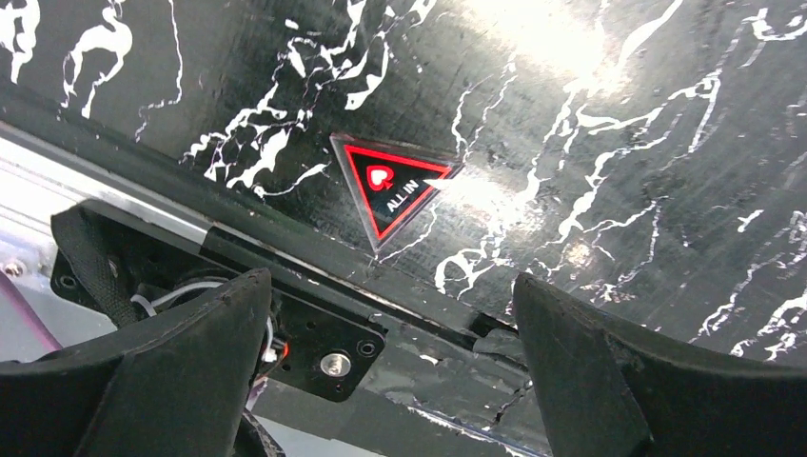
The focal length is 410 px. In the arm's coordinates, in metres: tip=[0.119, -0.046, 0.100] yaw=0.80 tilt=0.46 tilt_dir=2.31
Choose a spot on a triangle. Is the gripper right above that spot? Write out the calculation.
Triangle: pixel (393, 171)
Going straight down, the gripper lands at: (387, 203)
Error right in the image ≈ 0.003 m
Error up in the image ≈ 0.018 m
Image right, in the arm's axes = (cos(yaw), sin(yaw)) = (cos(0.80), sin(0.80)) = (0.697, 0.717)
Image up, in the arm's axes = (-sin(yaw), cos(yaw)) = (-0.717, 0.697)
Move = error right · image right + error up · image up = 0.003 · (0.697, 0.717) + 0.018 · (-0.717, 0.697) = (-0.011, 0.015) m
New position = tip + move = (0.119, -0.046) + (-0.011, 0.015) = (0.108, -0.031) m
Length of the move = √((-0.011)² + 0.015²) = 0.019 m
Lined up (within 0.02 m)? 0.019 < 0.02, so yes
